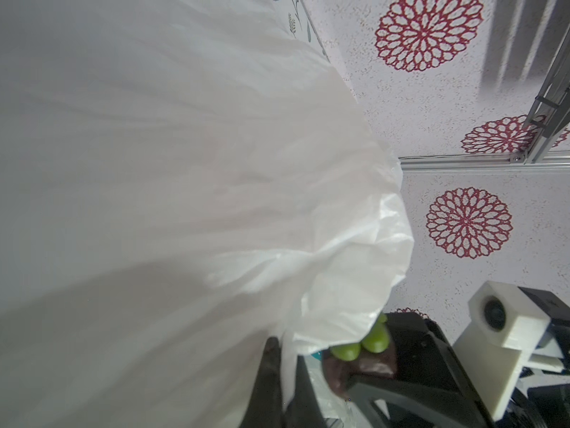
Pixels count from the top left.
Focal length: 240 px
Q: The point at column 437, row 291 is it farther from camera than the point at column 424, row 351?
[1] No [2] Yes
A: [2] Yes
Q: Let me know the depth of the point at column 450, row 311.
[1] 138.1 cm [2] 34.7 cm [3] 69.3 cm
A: [3] 69.3 cm
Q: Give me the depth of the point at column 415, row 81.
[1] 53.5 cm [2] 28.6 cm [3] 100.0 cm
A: [1] 53.5 cm
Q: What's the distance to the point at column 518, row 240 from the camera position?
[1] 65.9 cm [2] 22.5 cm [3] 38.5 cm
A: [1] 65.9 cm
